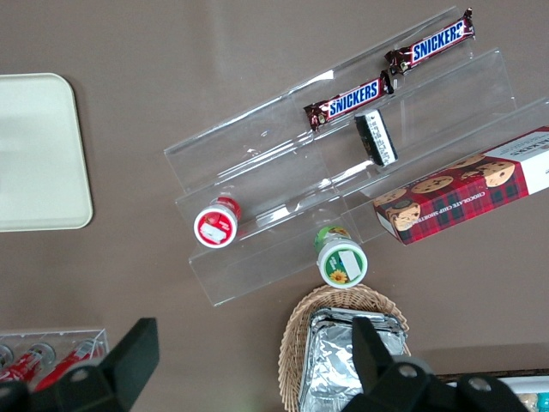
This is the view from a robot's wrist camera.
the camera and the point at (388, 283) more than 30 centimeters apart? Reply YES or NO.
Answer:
YES
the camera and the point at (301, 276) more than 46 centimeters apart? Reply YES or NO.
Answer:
YES
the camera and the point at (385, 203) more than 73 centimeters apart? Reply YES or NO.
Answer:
NO
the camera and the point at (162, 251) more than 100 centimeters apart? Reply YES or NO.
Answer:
NO
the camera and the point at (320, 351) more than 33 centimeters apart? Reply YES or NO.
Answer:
YES
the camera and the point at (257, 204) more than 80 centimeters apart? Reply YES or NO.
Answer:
NO
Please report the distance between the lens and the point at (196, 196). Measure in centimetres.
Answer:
55.7 centimeters or so.
